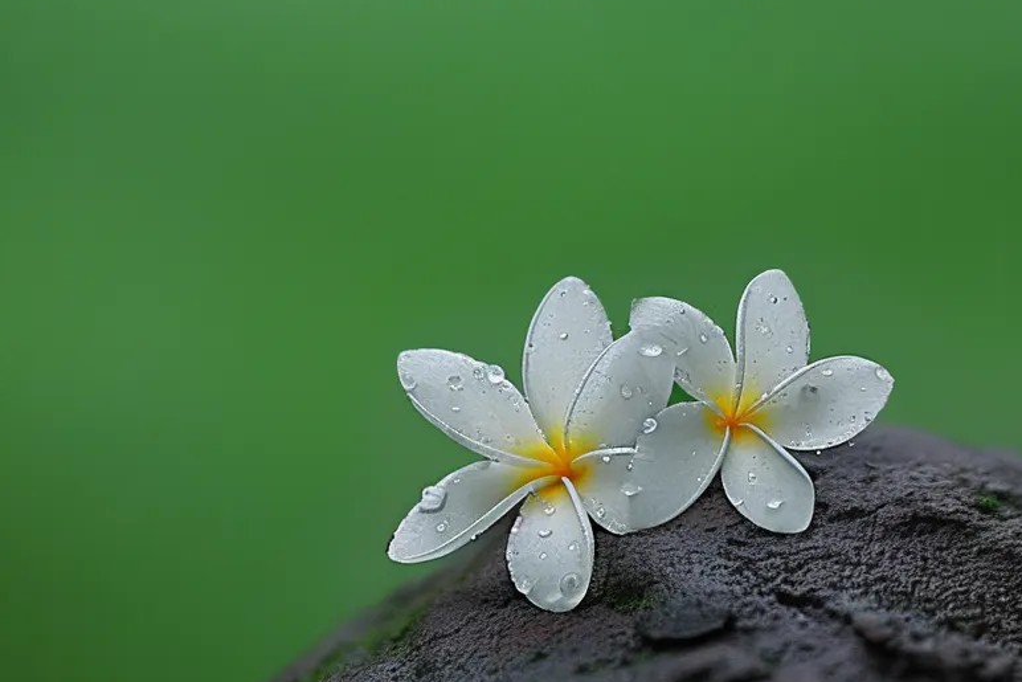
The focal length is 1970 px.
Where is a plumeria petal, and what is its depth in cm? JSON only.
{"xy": [563, 350], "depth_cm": 37.8}
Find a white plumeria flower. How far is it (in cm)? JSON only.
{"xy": [538, 442], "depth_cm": 37.8}
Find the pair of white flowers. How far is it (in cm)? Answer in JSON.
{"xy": [630, 428], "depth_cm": 37.0}
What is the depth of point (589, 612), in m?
0.368
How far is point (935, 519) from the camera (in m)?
0.388
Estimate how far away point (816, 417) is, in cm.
39.2
